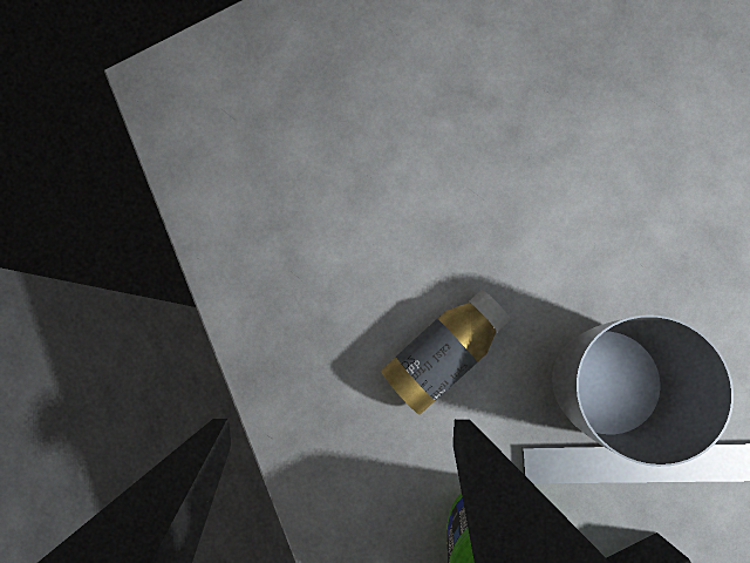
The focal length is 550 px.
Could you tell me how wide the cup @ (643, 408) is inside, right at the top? Approx. 0.08 m
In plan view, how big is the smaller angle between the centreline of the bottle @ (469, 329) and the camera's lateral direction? Approx. 42°
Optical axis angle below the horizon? Approx. 79°
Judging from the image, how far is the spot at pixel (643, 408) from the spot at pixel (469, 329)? Approx. 0.14 m
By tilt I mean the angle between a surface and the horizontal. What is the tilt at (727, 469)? Approx. 0°
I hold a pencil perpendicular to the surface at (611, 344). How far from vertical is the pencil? Approx. 0°
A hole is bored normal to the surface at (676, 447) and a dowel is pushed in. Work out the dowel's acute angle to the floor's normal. Approx. 89°
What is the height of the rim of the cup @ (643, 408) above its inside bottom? Approx. 0.09 m
